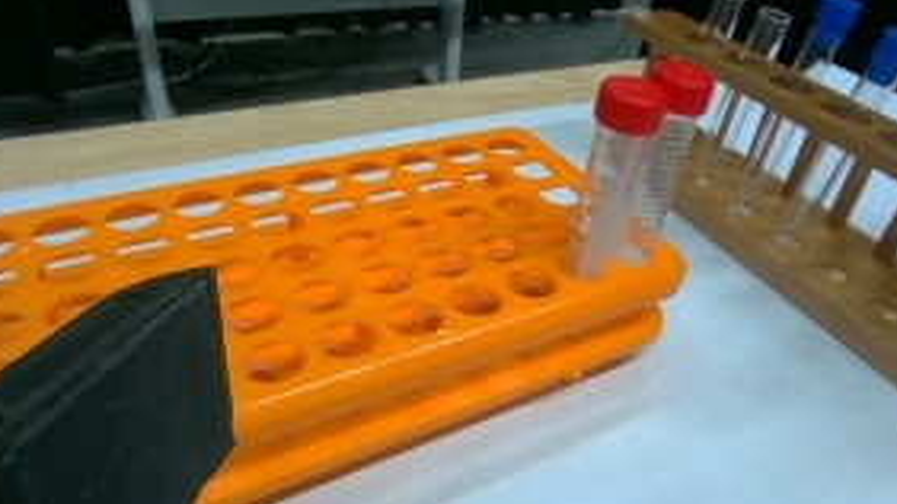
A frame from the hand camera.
the wooden rack seen at (847, 275) depth from viewpoint: 0.330 m
the red cap seen at (630, 103) width across: 0.021 m
camera range to the orange rack seen at (410, 314): 0.224 m
the red cap seen at (630, 103) camera depth: 0.201 m
